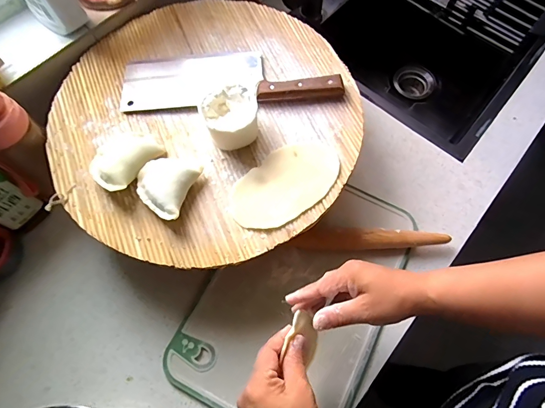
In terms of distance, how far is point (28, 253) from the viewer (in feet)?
1.905

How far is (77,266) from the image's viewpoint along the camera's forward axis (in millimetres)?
564

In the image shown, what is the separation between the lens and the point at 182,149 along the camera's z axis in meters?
0.498

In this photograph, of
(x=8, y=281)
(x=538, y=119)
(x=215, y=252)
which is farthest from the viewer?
(x=538, y=119)

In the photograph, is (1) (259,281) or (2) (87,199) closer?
(2) (87,199)

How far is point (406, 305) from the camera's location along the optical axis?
0.347 meters

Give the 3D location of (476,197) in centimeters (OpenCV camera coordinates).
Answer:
(35.8, -1.2, 60.4)

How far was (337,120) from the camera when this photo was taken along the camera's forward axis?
0.512 metres

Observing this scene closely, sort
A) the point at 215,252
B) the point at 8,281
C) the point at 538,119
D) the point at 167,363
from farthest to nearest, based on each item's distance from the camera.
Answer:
1. the point at 538,119
2. the point at 8,281
3. the point at 167,363
4. the point at 215,252

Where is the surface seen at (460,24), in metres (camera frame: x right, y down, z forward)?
(0.485, -0.463, 0.892)

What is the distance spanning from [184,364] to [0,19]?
1.885ft

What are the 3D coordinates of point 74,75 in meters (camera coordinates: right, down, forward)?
(-0.290, -0.189, 0.549)

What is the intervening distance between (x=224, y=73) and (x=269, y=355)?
1.312 ft

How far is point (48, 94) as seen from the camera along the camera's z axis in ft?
1.741

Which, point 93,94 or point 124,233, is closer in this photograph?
point 124,233

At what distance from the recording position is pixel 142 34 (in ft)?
1.911

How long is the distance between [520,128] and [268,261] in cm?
55.6

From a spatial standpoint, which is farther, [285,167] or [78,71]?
[78,71]

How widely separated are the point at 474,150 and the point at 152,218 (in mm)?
573

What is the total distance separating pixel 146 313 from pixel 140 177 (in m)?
0.213

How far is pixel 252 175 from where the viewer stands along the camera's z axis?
1.550 feet

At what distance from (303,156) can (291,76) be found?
0.147m

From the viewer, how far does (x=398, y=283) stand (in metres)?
0.354
